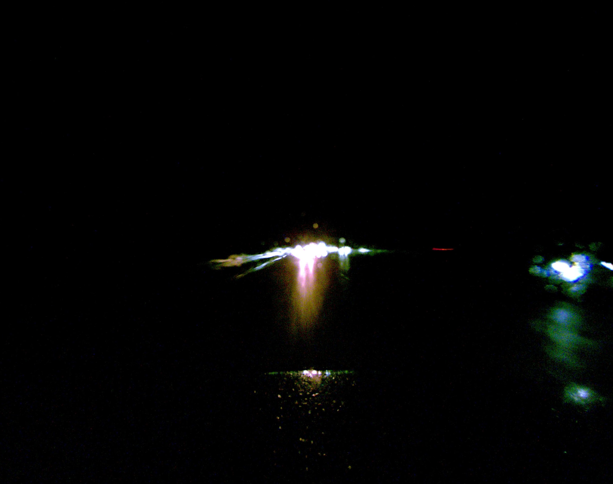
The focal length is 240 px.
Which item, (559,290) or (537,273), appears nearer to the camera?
(559,290)

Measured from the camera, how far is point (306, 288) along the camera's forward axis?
9.66m

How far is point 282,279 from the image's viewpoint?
41.3 feet

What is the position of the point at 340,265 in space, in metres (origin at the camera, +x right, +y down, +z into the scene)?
(2.90, 2.00, 20.16)

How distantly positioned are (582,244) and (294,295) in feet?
165

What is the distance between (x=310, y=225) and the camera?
3157mm

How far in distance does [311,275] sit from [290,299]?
6.13m

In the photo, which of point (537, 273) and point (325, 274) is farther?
point (325, 274)

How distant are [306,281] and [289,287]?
1.96 m

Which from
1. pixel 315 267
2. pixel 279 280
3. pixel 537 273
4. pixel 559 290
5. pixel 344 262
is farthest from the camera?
pixel 344 262

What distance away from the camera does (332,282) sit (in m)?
11.0

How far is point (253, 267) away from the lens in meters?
20.6

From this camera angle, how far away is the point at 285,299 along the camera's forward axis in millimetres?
7662

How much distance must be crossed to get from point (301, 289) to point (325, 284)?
1.39 m

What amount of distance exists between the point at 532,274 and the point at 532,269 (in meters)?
0.31

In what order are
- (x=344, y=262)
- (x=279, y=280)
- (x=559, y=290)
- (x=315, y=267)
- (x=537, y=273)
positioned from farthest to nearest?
(x=344, y=262) → (x=315, y=267) → (x=279, y=280) → (x=537, y=273) → (x=559, y=290)

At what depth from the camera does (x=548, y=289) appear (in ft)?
26.2

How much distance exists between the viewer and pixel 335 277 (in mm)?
12608

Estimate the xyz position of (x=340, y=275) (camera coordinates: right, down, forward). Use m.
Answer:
(1.91, 1.93, 13.45)

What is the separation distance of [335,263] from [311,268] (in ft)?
15.3

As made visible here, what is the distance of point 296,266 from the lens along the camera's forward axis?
68.4ft

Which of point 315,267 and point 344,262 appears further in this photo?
point 344,262

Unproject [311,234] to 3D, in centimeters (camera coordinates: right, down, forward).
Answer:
(6, -10, 318)
